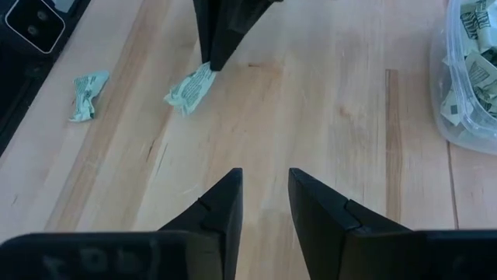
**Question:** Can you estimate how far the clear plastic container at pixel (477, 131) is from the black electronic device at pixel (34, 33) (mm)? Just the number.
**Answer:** 358

